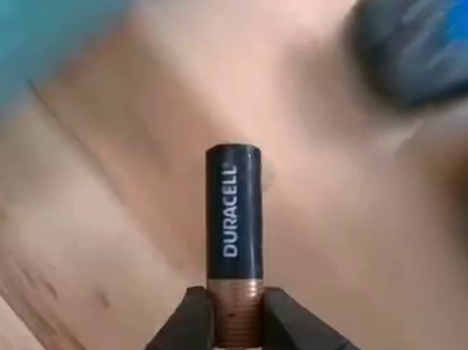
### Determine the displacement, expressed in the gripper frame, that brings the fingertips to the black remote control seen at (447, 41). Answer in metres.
Looks like 0.07 m right, 0.06 m up and 0.05 m forward.

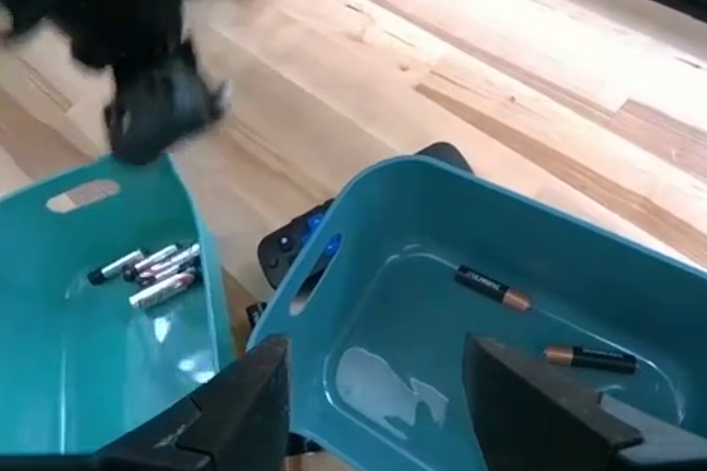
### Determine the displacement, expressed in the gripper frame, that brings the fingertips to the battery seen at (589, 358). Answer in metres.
Looks like 0.12 m right, 0.08 m down and 0.13 m forward.

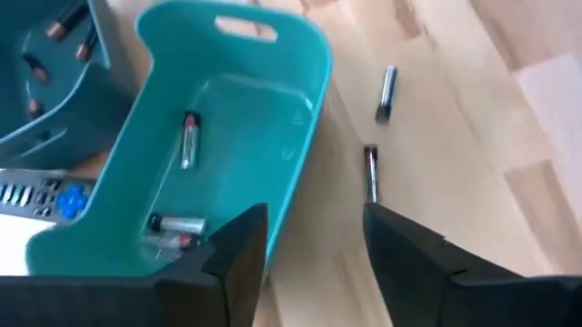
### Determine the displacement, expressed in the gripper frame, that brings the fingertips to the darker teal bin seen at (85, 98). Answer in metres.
Looks like 0.16 m left, 0.03 m up and 0.11 m forward.

